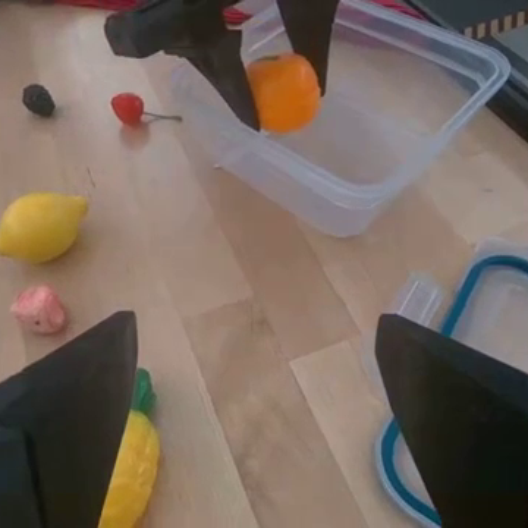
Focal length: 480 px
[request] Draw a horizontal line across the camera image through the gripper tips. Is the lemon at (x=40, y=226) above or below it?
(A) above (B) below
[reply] (A) above
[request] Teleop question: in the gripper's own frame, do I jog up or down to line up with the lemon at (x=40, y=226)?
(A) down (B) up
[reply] (A) down
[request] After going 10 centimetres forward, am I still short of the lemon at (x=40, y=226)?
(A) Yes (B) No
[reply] (A) Yes
